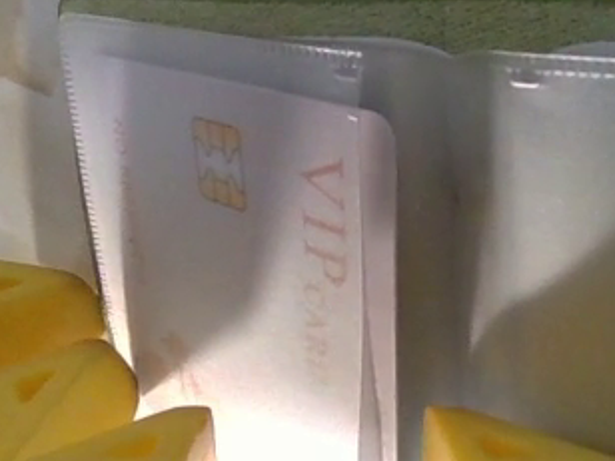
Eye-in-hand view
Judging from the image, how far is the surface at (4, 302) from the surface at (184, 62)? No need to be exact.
Roughly 6 centimeters in a straight line.

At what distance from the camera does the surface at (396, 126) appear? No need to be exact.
Approximately 9 centimeters.

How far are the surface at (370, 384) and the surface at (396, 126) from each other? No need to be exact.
approx 3 centimeters

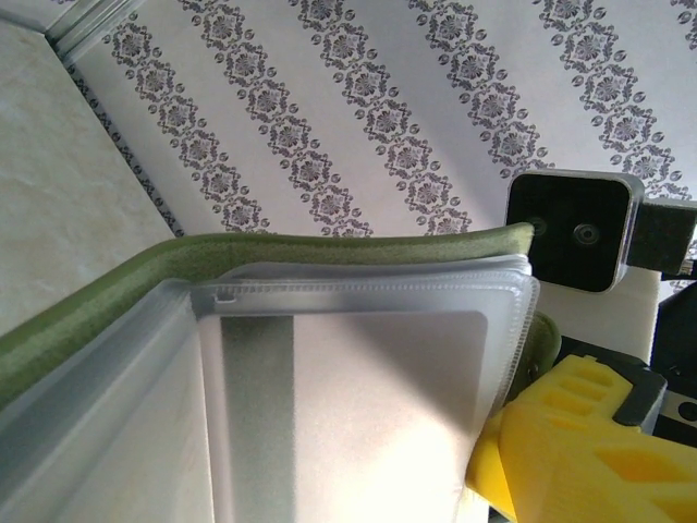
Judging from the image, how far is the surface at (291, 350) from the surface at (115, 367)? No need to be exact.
Roughly 3 centimeters in a straight line.

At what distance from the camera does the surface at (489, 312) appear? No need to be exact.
Approximately 8 centimeters.

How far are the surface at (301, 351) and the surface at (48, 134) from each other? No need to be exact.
approx 55 centimeters

